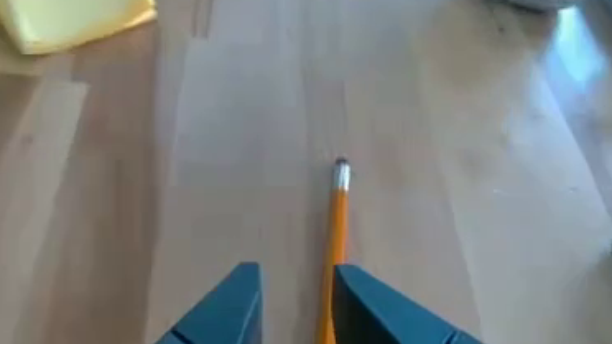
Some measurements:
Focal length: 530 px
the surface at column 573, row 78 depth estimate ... 35.5 centimeters.
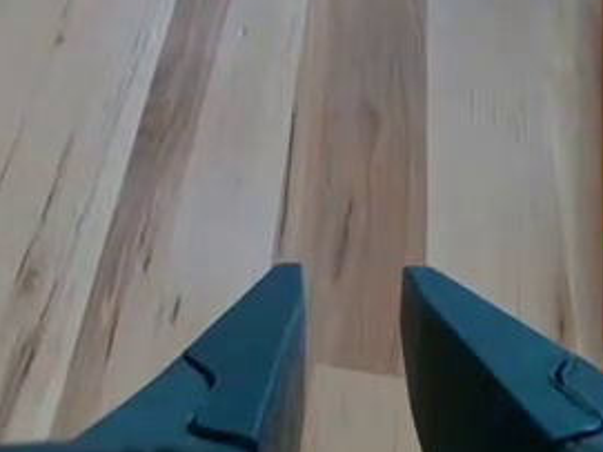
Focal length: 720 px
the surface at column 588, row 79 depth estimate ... 25.9 centimeters.
